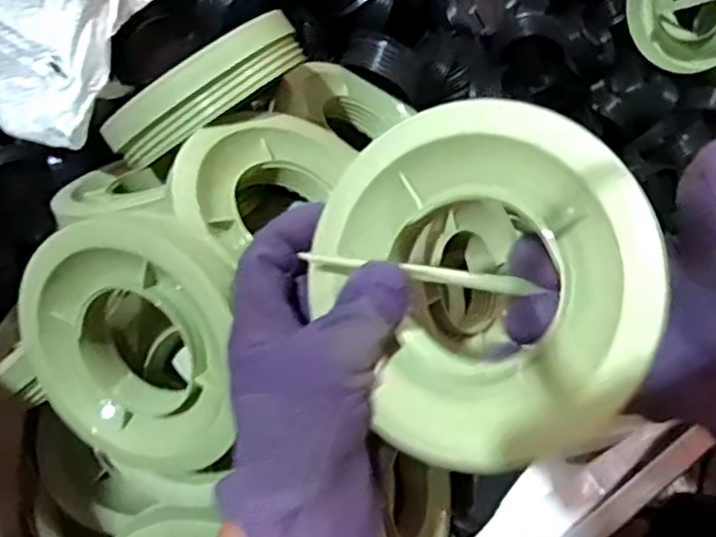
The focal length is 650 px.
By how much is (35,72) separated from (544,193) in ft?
1.116

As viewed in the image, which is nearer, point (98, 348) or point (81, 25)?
point (98, 348)

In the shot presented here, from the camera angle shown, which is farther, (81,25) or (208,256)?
(81,25)

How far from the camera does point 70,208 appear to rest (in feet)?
1.329

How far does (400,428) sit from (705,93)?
55.6cm

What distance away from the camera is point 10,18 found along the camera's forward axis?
0.404 metres

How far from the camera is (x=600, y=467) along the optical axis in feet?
1.570

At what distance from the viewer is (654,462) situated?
1.585 feet

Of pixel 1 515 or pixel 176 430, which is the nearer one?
pixel 176 430

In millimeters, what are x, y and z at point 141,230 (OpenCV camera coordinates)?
(-99, -17, 300)

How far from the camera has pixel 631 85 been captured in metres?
0.709

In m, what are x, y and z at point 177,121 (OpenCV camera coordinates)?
(-0.107, -0.087, 0.389)

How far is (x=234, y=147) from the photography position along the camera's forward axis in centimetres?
38.0

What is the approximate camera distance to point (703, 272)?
0.845 ft

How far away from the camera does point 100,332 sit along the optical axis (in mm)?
352

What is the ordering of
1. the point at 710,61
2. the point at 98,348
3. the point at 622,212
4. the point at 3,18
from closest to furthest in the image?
1. the point at 622,212
2. the point at 98,348
3. the point at 3,18
4. the point at 710,61

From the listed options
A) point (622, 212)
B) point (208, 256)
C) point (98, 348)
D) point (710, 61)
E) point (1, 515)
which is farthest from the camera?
point (710, 61)

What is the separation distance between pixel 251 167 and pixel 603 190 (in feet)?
0.704

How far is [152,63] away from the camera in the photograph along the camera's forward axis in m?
0.493

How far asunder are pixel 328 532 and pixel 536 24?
49.5cm

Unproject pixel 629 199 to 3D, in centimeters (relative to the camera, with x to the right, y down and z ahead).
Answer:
(9.2, -2.3, 22.1)

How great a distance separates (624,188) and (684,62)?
52.7cm

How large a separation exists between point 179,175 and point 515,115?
185mm
